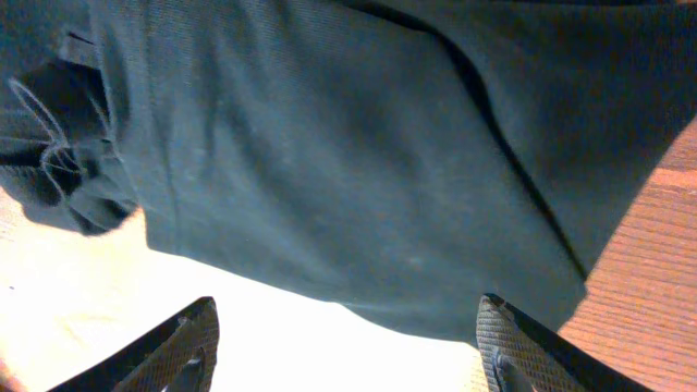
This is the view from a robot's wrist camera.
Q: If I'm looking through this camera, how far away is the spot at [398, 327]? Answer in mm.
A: 207
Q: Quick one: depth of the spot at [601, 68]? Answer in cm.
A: 13.1
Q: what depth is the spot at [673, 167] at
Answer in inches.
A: 5.7
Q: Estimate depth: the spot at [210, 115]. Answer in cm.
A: 16.2
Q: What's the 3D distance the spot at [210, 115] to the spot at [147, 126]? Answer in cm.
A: 3.3
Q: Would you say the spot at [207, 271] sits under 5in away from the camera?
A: No.
